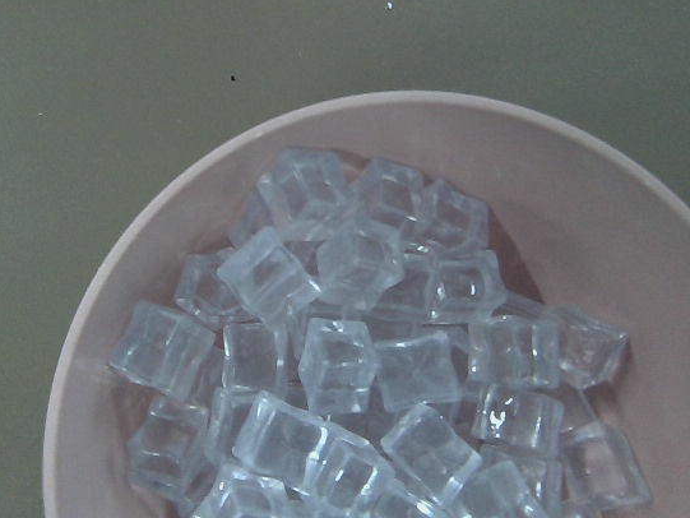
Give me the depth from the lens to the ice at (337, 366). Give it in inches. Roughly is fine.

I'd estimate 7 inches.

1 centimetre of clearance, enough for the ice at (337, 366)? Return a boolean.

false

